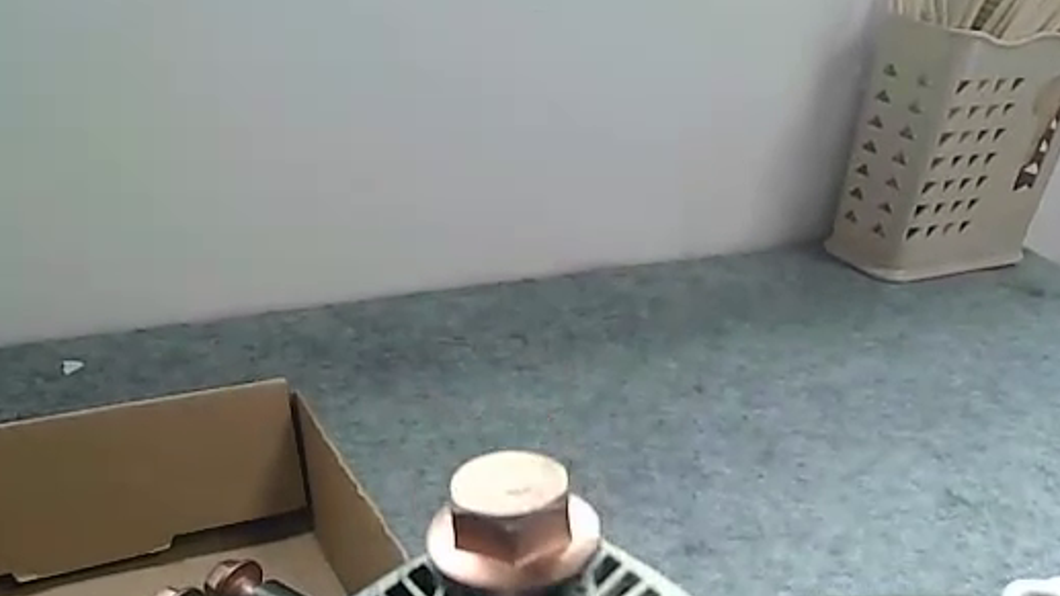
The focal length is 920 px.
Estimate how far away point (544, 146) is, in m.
0.524
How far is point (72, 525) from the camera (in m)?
0.313
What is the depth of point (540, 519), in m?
0.107
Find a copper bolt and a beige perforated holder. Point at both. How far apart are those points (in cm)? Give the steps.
Copper bolt: at (511, 529), depth ≈ 10.6 cm
Beige perforated holder: at (968, 113), depth ≈ 57.8 cm
Gap across the image ≈ 34.9 cm
Depth gap = 57.8 - 10.6 = 47.2 cm
Total distance = sqrt(gap across the image^2 + depth gap^2) = sqrt(34.9^2 + 47.2^2) = 58.7 cm
